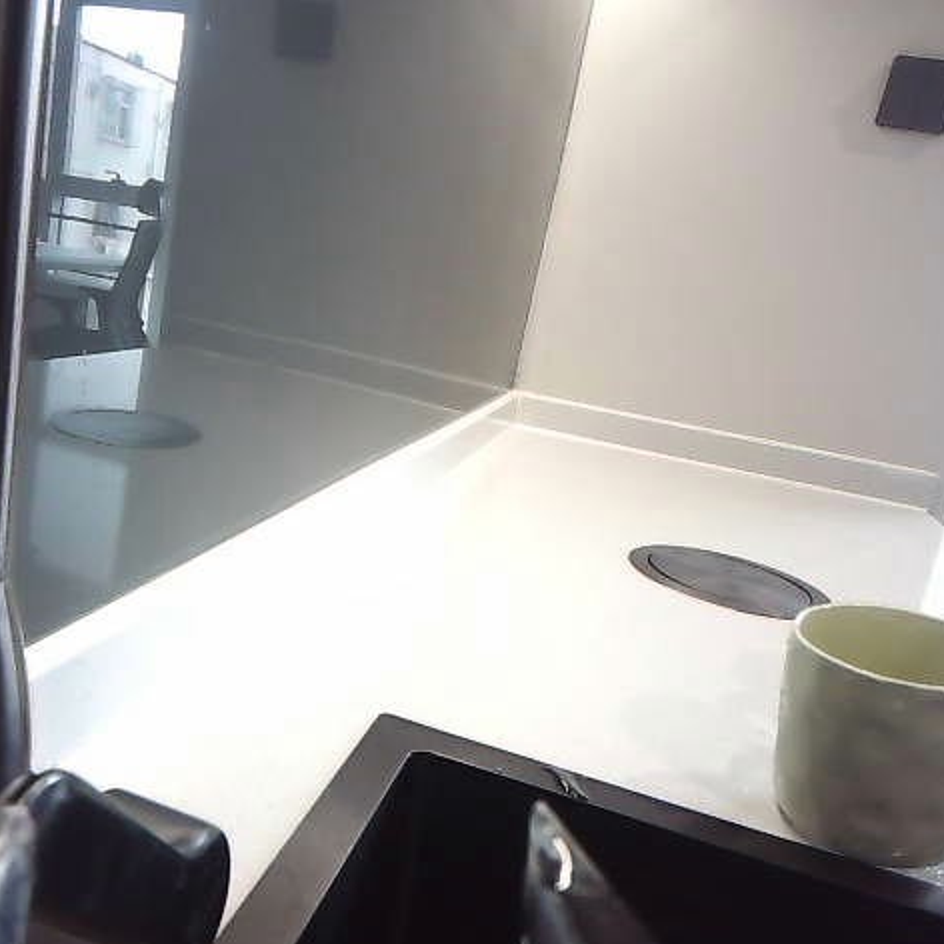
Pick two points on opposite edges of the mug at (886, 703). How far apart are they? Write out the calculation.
Physical span ≈ 12.8 cm
Edges: (873, 862), (894, 609)
Apparent span = √((894 - 873)² + (862 - 609)²) = 254 px
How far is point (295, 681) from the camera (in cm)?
50.2
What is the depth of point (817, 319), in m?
1.168
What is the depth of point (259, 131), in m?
0.488
